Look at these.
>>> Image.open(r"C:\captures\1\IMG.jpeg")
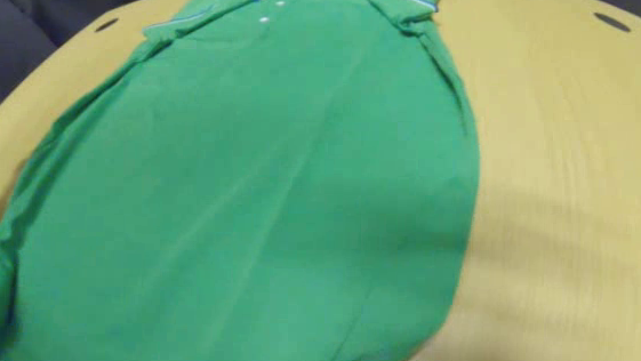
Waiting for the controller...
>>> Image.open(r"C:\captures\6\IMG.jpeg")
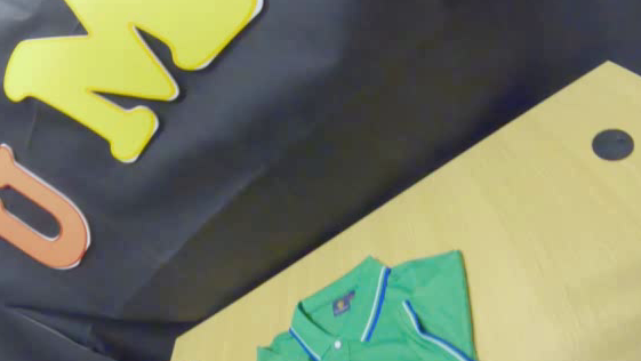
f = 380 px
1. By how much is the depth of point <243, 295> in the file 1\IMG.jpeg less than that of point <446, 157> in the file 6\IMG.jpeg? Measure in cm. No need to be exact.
38 cm
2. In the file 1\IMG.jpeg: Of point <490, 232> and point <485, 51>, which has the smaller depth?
point <490, 232>
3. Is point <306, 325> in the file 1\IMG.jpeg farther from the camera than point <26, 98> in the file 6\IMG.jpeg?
no
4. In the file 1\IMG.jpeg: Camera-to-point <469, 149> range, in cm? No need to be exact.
19 cm
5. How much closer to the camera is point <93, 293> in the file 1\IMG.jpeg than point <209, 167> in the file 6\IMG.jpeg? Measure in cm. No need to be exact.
36 cm
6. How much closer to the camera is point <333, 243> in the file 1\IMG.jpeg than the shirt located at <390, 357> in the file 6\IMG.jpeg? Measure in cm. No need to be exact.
20 cm
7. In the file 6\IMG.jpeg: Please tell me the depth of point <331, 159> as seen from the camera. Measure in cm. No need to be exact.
53 cm
